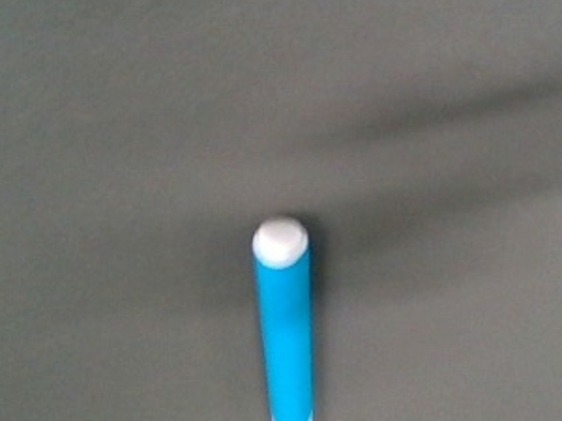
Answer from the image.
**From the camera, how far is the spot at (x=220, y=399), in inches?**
10.8 inches

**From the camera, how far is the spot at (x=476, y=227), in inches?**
8.2 inches

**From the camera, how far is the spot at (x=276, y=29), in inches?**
6.6 inches

